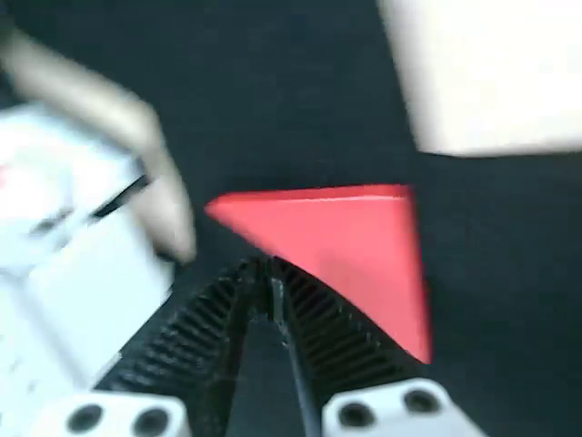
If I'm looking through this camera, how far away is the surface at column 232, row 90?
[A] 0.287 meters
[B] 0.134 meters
[B] 0.134 meters
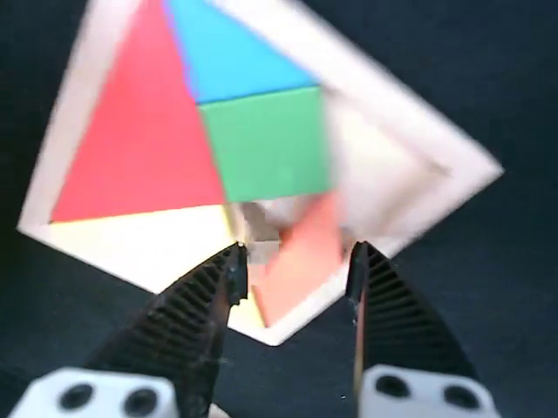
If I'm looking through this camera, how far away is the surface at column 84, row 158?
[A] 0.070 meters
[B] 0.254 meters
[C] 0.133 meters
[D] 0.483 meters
[C] 0.133 meters
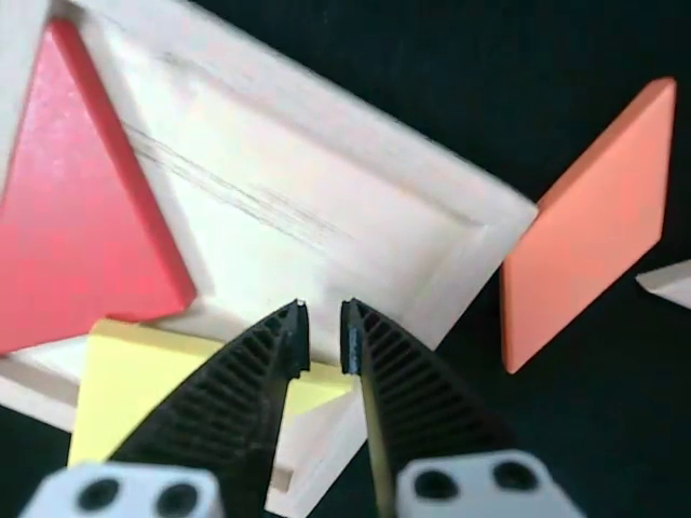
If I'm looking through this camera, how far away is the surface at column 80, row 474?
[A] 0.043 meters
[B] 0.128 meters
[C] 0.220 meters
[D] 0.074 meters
[D] 0.074 meters
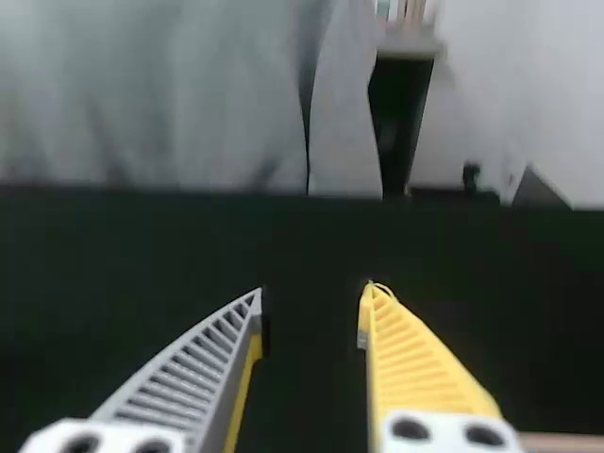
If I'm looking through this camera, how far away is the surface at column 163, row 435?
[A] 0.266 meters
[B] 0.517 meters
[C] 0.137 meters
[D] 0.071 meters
[D] 0.071 meters
